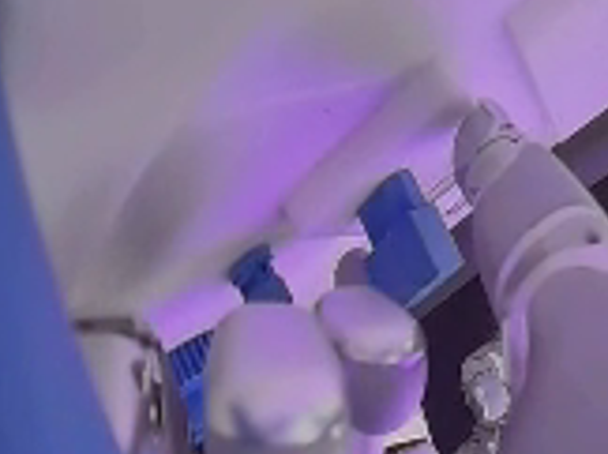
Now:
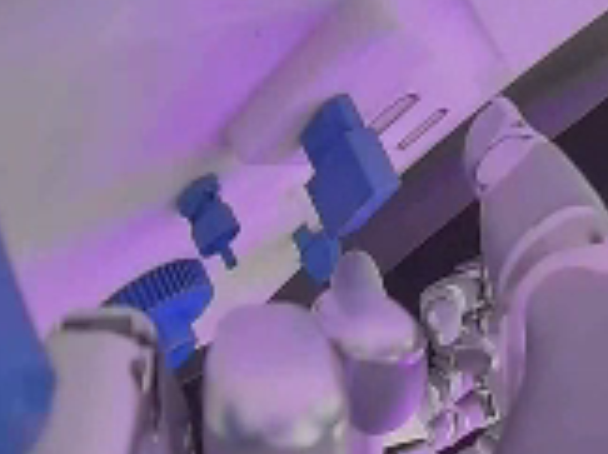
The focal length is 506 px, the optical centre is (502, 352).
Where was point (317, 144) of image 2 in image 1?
[377, 220]
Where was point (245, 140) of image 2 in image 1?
[304, 214]
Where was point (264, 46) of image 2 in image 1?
[329, 123]
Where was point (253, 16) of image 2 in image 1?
[322, 94]
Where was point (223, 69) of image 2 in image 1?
[287, 145]
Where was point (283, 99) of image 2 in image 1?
[344, 174]
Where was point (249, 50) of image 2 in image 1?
[314, 126]
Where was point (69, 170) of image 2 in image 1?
[122, 246]
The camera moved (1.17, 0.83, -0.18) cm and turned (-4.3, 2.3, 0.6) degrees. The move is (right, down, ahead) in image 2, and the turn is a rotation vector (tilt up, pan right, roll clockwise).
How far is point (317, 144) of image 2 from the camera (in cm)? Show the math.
Match in image 1: (377, 220)
Lens distortion: too large to triangulate
Estimated depth ≈ 13.0 cm
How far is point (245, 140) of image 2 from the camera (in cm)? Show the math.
Match in image 1: (304, 214)
Lens distortion: too large to triangulate
Estimated depth ≈ 11.8 cm
